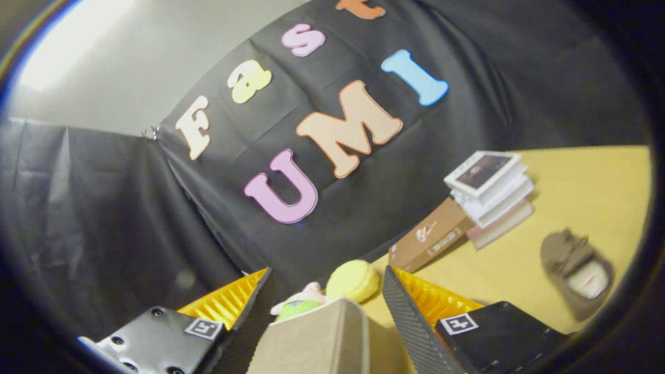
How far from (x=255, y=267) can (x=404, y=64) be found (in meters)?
1.32

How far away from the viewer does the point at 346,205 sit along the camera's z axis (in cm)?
93.2

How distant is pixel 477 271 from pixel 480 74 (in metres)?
0.94

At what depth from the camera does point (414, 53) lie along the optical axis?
77.0 centimetres

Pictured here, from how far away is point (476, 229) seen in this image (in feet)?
1.48

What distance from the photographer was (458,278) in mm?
398

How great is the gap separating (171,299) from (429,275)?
1.02 meters

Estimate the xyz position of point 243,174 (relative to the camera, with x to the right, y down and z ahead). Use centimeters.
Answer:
(-41.5, -6.9, 98.0)

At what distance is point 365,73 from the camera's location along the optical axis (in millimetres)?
826

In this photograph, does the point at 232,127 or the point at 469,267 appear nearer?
the point at 469,267

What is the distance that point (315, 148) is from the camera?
913 mm

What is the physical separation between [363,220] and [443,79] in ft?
2.61

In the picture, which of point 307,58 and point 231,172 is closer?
point 307,58

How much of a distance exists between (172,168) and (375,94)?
1.17 m

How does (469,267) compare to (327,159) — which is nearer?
(469,267)

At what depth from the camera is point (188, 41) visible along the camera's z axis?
0.70m

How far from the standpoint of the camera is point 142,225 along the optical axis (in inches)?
29.53

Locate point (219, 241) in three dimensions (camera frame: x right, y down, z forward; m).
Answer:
(-0.606, 0.335, 1.052)

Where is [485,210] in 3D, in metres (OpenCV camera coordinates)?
(0.356, 0.064, 0.429)

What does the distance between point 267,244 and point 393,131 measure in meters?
0.83

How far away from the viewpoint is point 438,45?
0.72 meters
